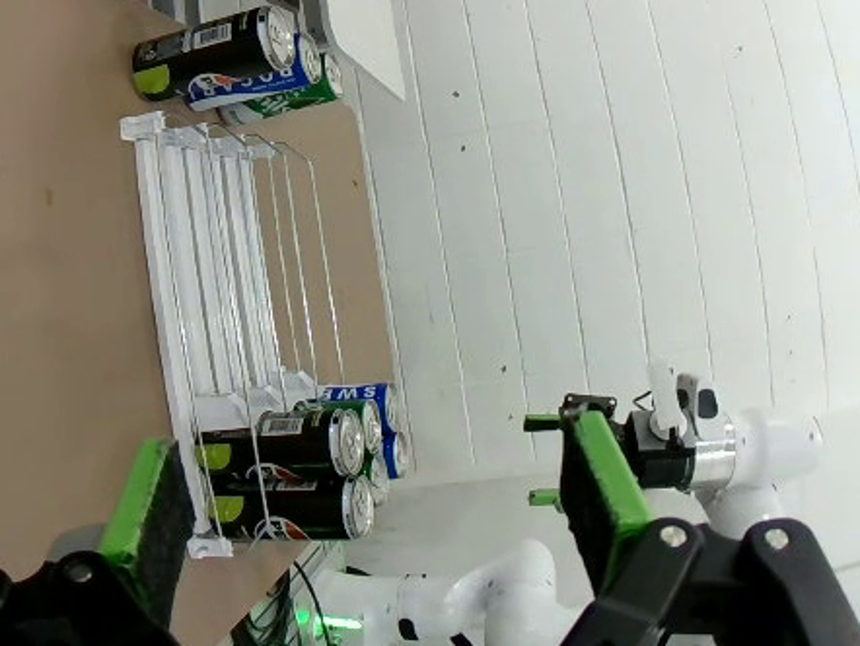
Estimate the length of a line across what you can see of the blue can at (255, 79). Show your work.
Real size ~ 13.2 cm
Edge pixels: (192, 107), (317, 53)
Size in the image = sqrt((317 - 192)**2 + (107 - 53)**2) = 136 px
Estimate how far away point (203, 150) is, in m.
0.67
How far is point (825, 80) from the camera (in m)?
1.89
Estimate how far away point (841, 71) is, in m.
1.87
